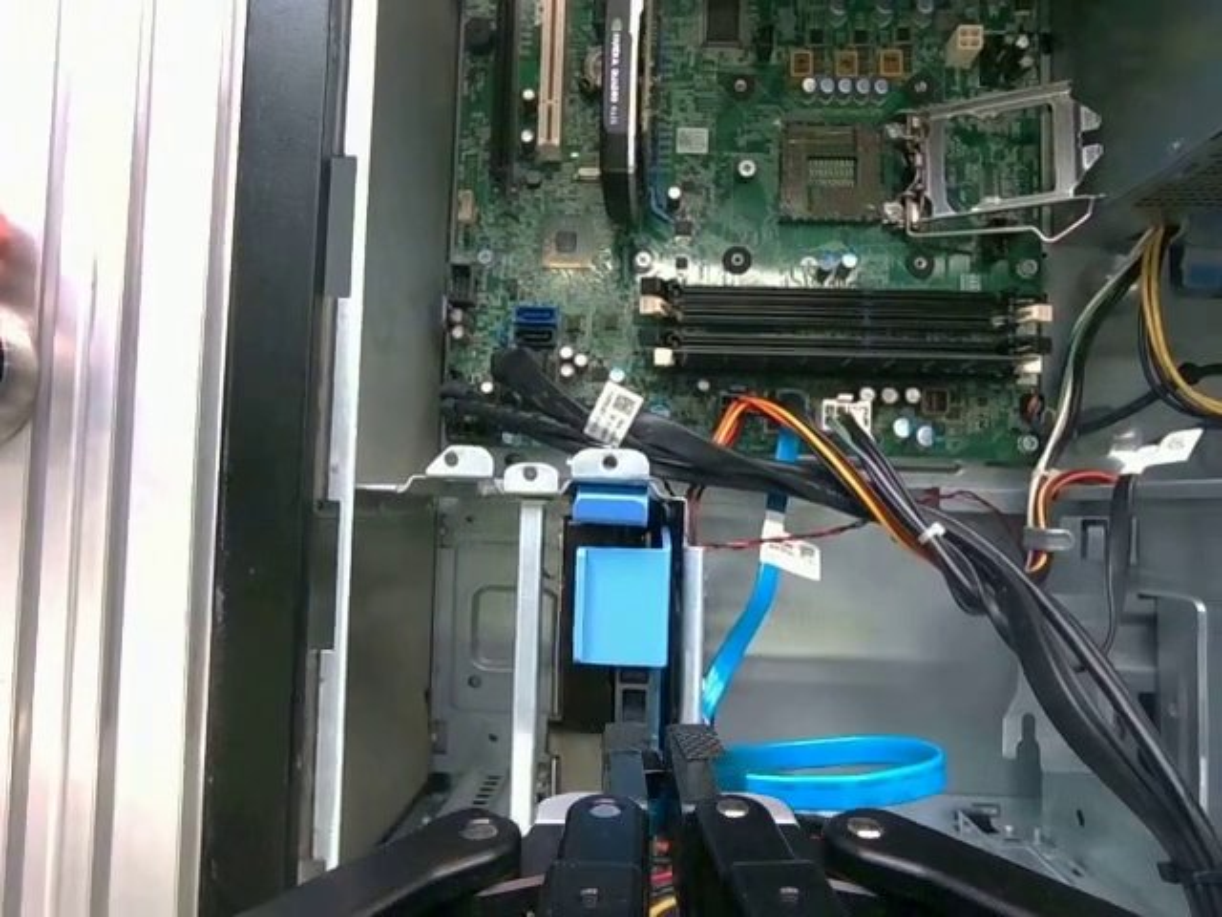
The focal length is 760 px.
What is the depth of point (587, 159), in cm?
31.8
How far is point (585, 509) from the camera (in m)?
0.166
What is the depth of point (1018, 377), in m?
0.305
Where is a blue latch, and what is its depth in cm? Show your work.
Pixel: (621, 583)
Edge pixels: (622, 549), (622, 665)
Apparent size = 665 - 549 = 116 px
Physical size ≈ 2.6 cm
Depth = focal length · physical size / apparent size = 760 · 2.6 / 116 = 17.0 cm
